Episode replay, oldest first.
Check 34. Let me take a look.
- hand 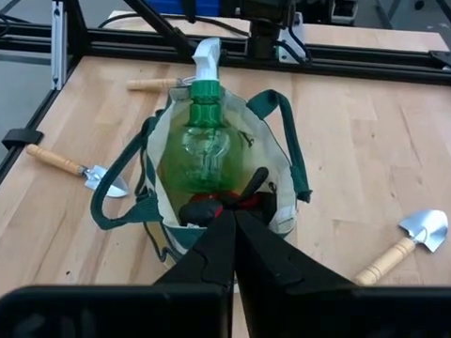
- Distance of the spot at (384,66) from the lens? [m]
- 0.587m.
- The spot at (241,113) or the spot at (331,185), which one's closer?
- The spot at (241,113) is closer.
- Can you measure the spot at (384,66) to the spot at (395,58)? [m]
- Best guess: 0.035m.
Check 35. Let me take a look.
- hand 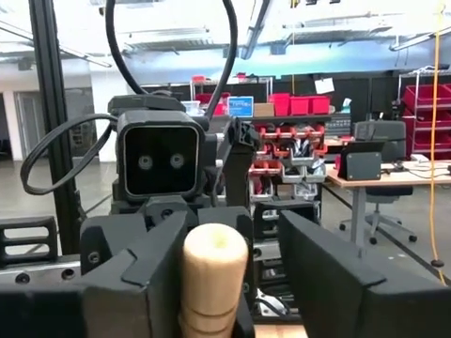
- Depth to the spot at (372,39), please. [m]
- Estimated at 5.032m.
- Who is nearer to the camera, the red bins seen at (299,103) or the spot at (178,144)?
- Pretty sure it's the spot at (178,144).
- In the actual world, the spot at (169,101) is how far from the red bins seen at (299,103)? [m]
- 2.089m or so.
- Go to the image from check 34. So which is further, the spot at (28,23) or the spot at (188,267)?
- I think the spot at (28,23).
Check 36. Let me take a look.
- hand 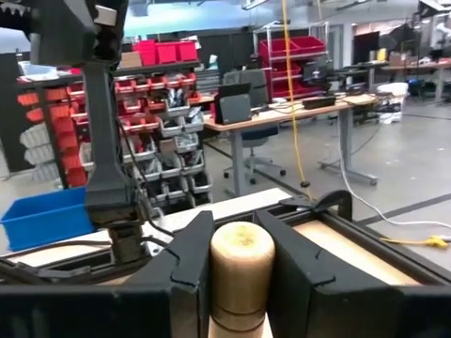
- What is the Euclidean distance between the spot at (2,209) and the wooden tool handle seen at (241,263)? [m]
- 3.521m or so.
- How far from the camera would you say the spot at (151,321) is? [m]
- Somewhere near 0.035m.
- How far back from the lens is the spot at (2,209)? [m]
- Looks like 2.792m.
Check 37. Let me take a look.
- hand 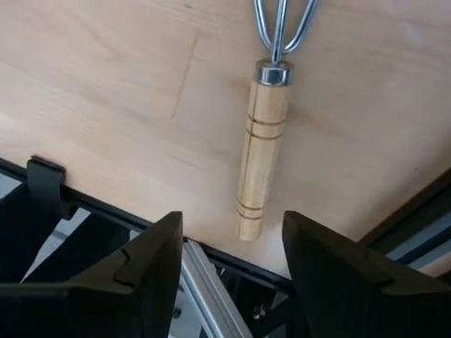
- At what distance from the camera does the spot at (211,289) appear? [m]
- I'd say 0.191m.
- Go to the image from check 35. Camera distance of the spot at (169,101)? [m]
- The spot at (169,101) sits about 0.200m away.
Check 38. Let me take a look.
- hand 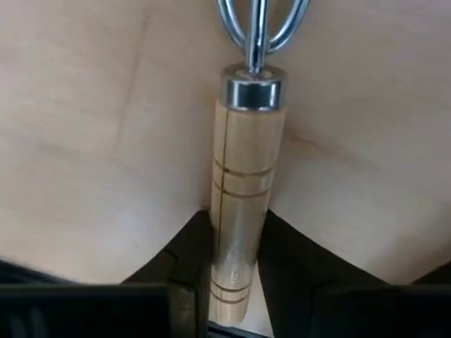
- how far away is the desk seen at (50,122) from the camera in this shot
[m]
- Somewhere near 0.088m.
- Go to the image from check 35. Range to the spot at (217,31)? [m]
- Close to 4.859m.
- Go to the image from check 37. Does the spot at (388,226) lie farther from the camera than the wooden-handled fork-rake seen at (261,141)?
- Yes.
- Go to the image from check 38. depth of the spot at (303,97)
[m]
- Estimated at 0.075m.
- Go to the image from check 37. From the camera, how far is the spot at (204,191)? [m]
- 0.188m, roughly.
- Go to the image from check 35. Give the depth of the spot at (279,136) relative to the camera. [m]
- Its depth is about 2.182m.
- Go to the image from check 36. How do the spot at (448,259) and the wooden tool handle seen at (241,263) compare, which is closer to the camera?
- The wooden tool handle seen at (241,263) is in front.
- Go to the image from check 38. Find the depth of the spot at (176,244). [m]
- Around 0.076m.
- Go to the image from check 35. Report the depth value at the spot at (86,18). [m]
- The spot at (86,18) sits about 4.131m away.
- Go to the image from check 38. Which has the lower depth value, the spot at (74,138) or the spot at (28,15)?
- That would be the spot at (28,15).
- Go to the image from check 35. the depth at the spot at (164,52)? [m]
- Roughly 5.210m.
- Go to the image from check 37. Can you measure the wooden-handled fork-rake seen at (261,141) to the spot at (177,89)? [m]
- I get 0.048m.
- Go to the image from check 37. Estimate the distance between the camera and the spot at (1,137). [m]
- Looks like 0.196m.
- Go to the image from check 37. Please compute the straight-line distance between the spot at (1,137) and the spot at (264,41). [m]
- I get 0.189m.
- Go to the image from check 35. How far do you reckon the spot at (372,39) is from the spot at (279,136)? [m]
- Somewhere around 3.933m.
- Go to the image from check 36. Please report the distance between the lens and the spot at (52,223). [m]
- 1.923m or so.
